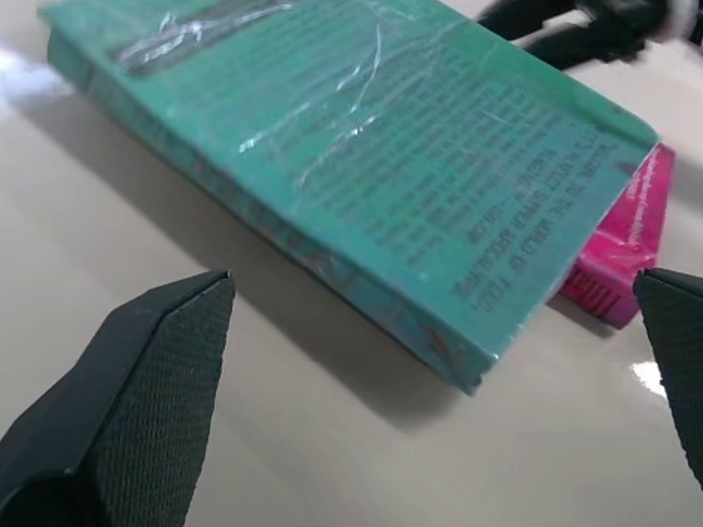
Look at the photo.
What's the depth of the surface at (301, 78) in this frame?

The surface at (301, 78) sits about 0.241 metres away.

Please report the distance between the lens and the surface at (702, 106).

0.461 metres or so.

Figure out whether the surface at (152, 496) or the surface at (0, 101) is nearer the camera.

The surface at (152, 496), it seems.

